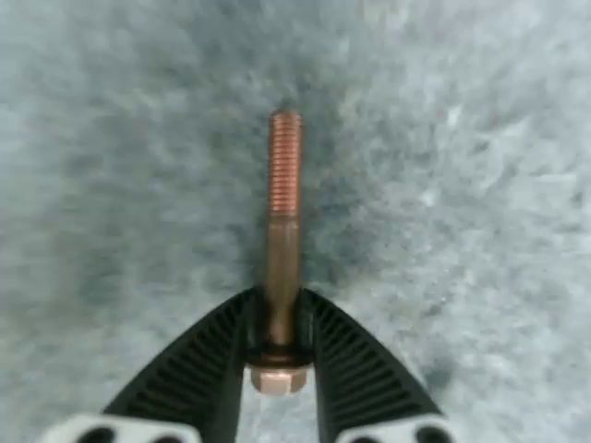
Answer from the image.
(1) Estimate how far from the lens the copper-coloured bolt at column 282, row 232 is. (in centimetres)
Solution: 12.0 centimetres
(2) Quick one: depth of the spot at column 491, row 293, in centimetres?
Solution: 13.2 centimetres
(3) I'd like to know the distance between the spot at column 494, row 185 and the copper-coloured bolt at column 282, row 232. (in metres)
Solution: 0.069 metres
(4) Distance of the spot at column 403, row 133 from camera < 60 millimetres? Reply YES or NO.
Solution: NO
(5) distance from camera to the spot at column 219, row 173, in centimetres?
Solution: 13.1 centimetres
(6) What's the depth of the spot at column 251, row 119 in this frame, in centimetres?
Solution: 13.2 centimetres
